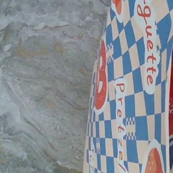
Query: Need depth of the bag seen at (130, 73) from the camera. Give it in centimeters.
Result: approximately 12.7 centimeters
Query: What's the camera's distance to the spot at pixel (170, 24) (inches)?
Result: approximately 3.4 inches
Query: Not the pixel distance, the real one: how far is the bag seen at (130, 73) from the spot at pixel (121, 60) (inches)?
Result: approximately 0.5 inches
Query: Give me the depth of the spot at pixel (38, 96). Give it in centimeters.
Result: approximately 34.2 centimeters
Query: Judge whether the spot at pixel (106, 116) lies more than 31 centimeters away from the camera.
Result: no
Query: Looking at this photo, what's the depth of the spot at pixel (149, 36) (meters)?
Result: approximately 0.103 meters
